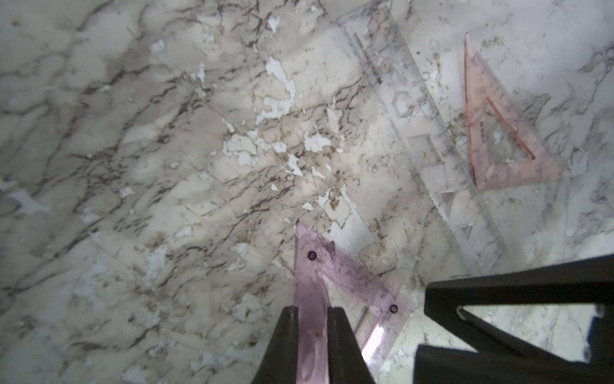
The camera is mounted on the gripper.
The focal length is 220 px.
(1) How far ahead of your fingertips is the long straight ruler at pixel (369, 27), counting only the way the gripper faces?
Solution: 6.5cm
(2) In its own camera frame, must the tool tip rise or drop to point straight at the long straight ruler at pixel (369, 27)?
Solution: up
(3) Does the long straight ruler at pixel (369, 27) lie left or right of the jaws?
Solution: right
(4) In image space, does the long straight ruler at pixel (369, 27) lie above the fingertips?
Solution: yes
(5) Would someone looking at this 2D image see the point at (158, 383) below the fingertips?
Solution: yes
